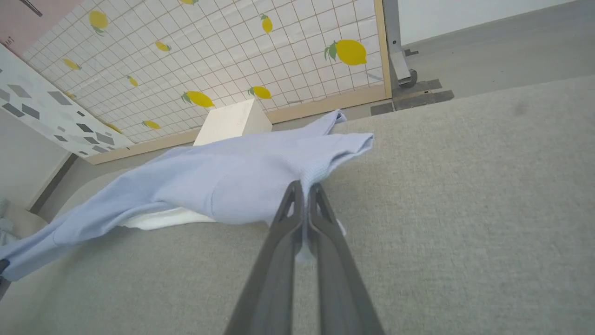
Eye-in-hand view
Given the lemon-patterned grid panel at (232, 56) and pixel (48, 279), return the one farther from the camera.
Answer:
the lemon-patterned grid panel at (232, 56)
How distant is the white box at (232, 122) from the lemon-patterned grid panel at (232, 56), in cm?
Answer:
21.7 cm
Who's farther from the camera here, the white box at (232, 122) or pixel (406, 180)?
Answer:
the white box at (232, 122)
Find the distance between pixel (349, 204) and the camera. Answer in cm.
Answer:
22.2 cm
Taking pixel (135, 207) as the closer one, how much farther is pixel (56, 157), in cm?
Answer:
127.8 cm
